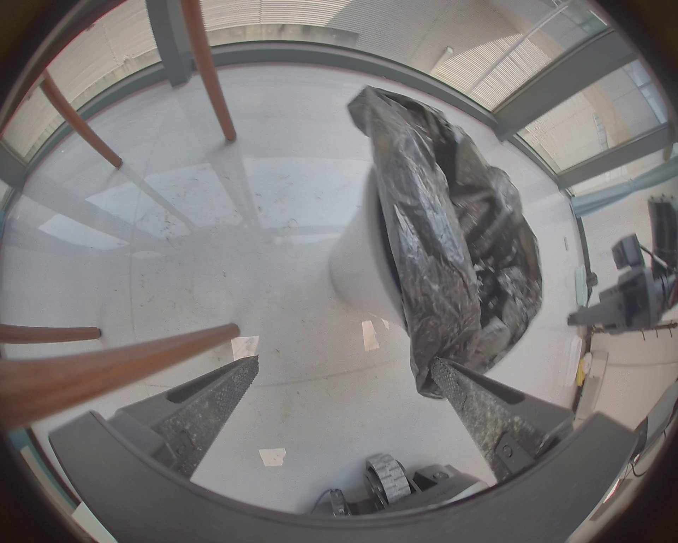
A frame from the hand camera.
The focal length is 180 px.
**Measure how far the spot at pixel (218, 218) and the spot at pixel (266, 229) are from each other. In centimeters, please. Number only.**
9.7

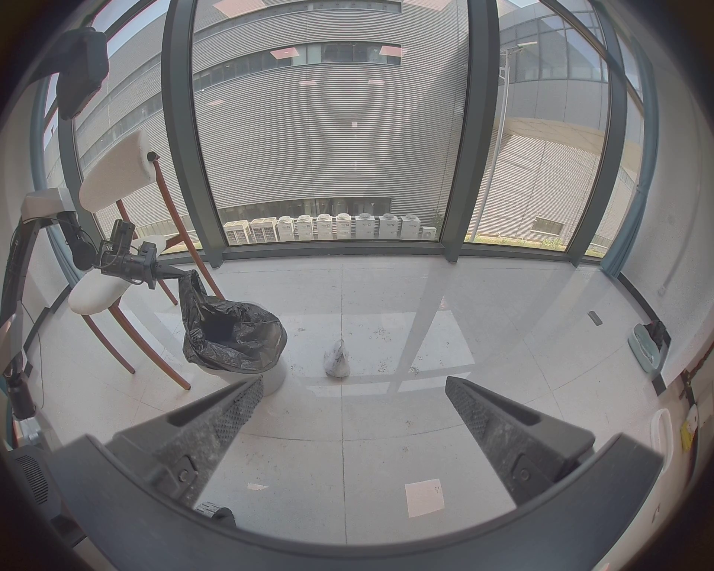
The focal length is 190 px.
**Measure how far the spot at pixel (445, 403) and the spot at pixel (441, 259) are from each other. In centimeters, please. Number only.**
83.0

